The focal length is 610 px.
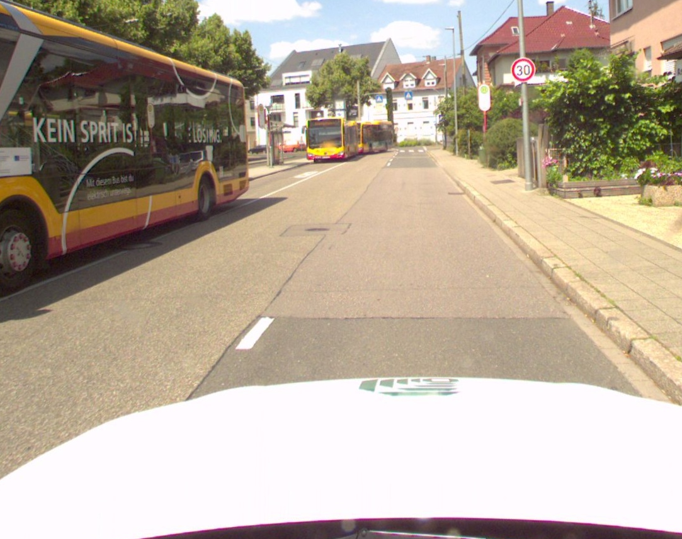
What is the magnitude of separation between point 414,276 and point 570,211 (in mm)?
5244

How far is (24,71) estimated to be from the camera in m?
7.00

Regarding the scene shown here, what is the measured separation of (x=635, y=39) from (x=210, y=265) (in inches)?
668

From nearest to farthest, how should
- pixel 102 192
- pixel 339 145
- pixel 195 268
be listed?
pixel 195 268 → pixel 102 192 → pixel 339 145

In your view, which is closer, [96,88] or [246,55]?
[96,88]

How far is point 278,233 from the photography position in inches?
427

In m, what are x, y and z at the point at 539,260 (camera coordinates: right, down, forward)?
(2.48, -0.11, 7.53)

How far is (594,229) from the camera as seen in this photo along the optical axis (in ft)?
29.1

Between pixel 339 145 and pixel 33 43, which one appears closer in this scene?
pixel 33 43

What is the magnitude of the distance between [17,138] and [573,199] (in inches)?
413

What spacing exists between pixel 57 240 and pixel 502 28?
158 feet

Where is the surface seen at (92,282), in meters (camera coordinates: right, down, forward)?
(-2.90, 0.10, 7.69)

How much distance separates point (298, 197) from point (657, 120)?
9782 millimetres

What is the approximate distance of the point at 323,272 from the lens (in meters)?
7.42

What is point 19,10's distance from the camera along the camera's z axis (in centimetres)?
694

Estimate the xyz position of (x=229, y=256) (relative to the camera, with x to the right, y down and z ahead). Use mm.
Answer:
(-1526, -217, 8830)

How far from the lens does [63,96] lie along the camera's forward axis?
1111 cm

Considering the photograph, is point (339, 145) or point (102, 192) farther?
point (339, 145)

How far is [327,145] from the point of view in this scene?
39833 mm

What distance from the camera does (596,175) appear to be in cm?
1386

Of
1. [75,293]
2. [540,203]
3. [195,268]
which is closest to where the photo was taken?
[75,293]

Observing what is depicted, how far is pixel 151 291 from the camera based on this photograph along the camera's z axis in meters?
7.10

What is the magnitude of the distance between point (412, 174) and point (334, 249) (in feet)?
60.4
